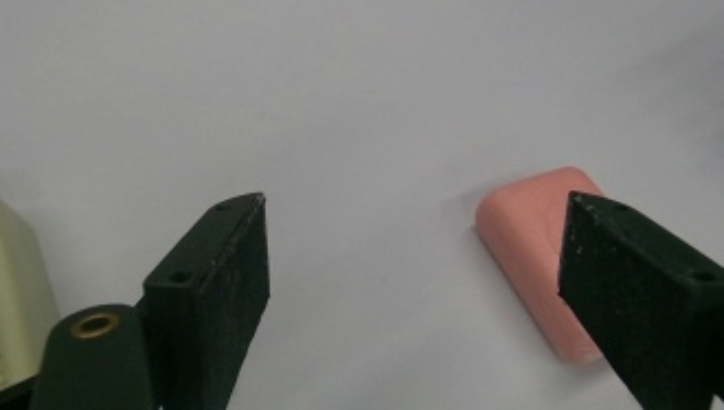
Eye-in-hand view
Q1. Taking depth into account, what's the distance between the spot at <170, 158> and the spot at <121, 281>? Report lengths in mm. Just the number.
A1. 66

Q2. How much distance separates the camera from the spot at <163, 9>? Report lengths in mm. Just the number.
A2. 302

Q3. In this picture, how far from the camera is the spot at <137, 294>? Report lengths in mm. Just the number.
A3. 191

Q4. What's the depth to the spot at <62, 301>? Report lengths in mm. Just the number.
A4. 188

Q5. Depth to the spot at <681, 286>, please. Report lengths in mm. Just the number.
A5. 68

